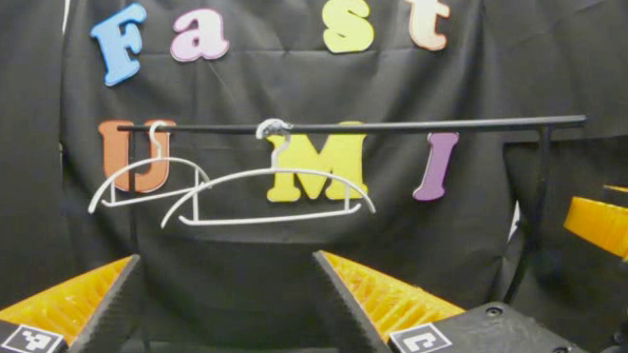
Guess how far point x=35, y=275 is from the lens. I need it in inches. 33.3
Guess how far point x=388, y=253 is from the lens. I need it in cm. 117.2
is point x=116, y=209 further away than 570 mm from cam Yep.
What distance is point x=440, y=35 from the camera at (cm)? 105.8
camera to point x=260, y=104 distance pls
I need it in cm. 106.9
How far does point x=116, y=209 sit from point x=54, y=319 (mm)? 1186
